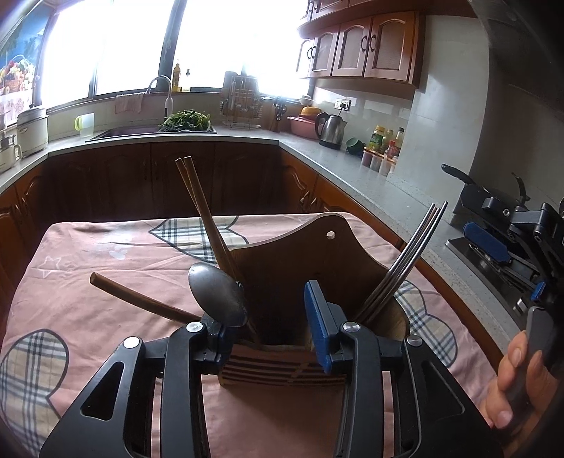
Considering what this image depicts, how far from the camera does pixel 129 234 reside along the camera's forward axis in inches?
14.09

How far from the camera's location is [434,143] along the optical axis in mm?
600

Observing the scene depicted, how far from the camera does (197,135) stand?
1000 millimetres

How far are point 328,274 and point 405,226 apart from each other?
1.411 feet

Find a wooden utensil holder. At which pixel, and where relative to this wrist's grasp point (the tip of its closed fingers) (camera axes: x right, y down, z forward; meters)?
[299, 267], offset (0.022, -0.006, 0.035)

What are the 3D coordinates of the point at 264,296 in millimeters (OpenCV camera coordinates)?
(-6, 53, 174)

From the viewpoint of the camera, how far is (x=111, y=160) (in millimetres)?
883

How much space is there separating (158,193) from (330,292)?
3.880 feet

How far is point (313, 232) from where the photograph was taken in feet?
0.510

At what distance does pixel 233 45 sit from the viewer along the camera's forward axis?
1289 millimetres

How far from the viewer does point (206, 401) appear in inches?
6.49

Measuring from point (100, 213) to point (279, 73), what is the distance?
1766 mm

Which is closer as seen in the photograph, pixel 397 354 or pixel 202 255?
pixel 397 354

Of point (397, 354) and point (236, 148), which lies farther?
point (236, 148)

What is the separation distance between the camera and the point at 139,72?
1.153m

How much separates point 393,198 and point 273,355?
68.9 cm

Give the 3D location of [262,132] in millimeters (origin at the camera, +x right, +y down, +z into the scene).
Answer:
(-59, -640, 1317)

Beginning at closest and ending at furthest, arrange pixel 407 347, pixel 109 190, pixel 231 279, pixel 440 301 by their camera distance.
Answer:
pixel 407 347, pixel 231 279, pixel 440 301, pixel 109 190
